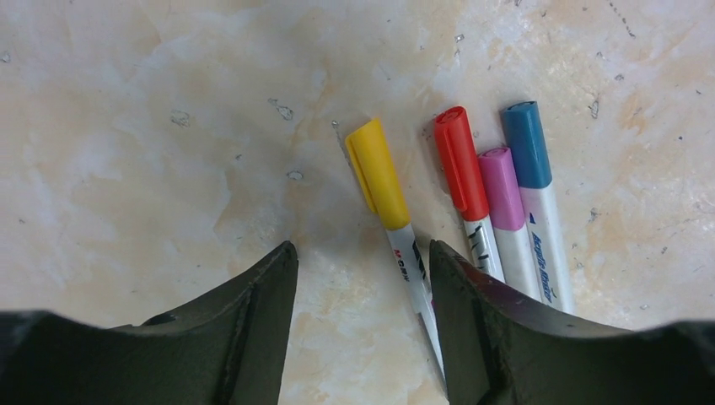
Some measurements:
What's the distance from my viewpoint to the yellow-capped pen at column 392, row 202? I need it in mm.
138mm

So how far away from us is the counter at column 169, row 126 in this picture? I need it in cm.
13.6cm

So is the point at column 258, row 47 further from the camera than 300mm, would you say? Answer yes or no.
no

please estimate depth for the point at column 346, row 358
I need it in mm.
172mm

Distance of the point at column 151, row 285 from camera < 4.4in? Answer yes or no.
no

